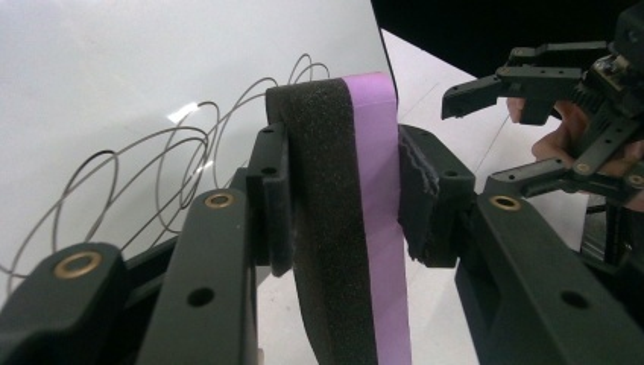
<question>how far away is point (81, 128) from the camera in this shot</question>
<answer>roughly 5.3 inches</answer>
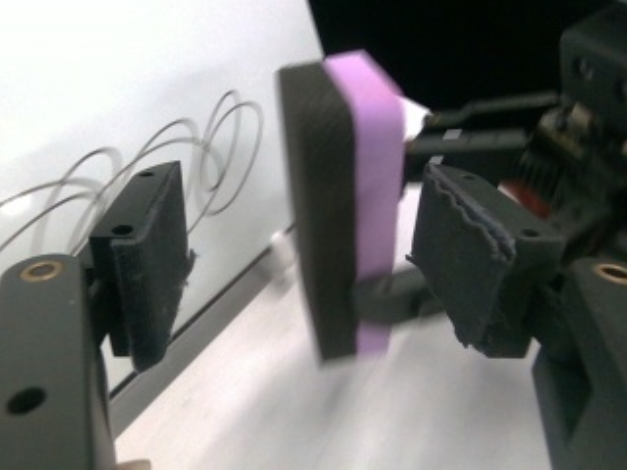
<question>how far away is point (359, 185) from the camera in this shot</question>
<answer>roughly 5.2 inches</answer>
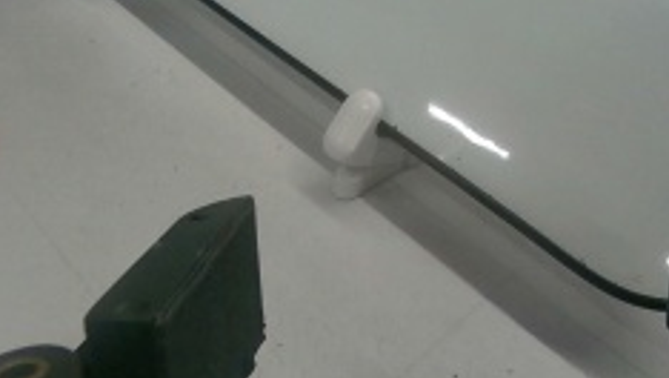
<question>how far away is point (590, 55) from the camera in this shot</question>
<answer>roughly 6.0 inches</answer>
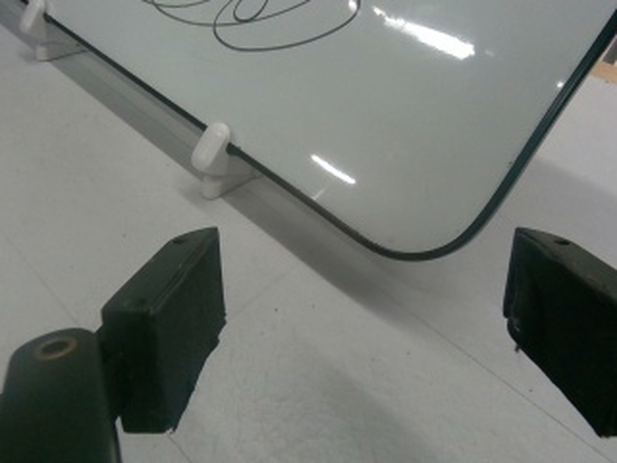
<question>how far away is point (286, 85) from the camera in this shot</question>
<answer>roughly 6.9 inches</answer>
